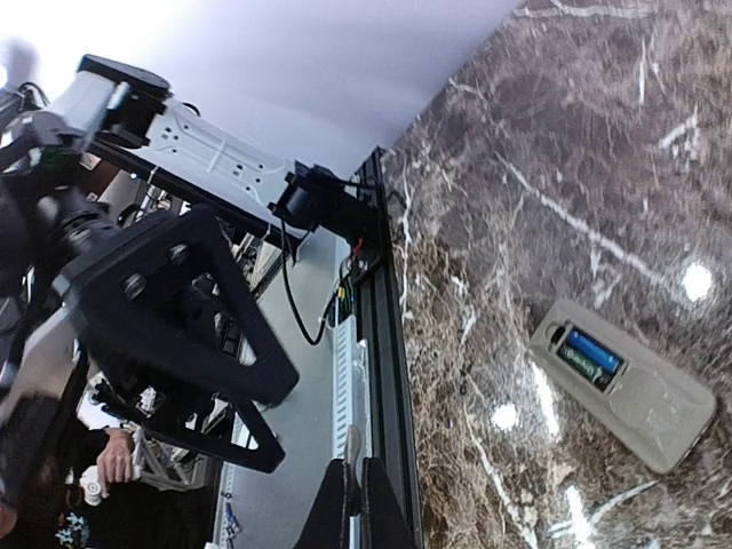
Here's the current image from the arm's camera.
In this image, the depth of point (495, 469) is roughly 23.8cm.
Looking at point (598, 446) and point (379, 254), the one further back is point (379, 254).
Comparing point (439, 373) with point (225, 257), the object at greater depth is point (439, 373).
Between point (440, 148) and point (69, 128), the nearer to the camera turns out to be point (69, 128).
